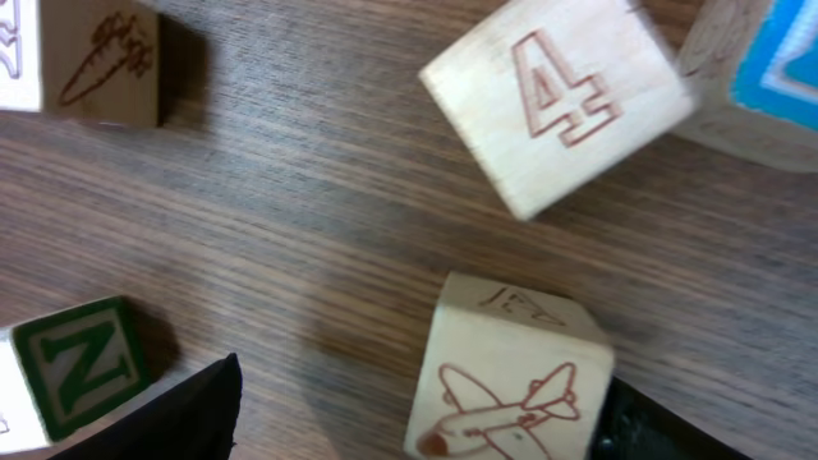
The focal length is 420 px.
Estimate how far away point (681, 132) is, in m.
0.082
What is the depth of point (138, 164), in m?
0.114
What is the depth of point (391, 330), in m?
0.105
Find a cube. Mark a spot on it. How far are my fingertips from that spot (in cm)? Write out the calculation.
Where the fingertips would meet: at (404, 381), depth ~ 9.5 cm
Cube: at (518, 362), depth ~ 7.0 cm
Forward = object depth - fingertip depth = 7.0 - 9.5 = -2.5 cm
Right of the fingertips ~ 1.9 cm
Down from the fingertips ~ -1.2 cm
Straight-line distance = sqrt(forward**2 + right**2 + down**2) = sqrt((-2.5)**2 + 1.9**2 + (-1.2)**2) = 3.4 cm
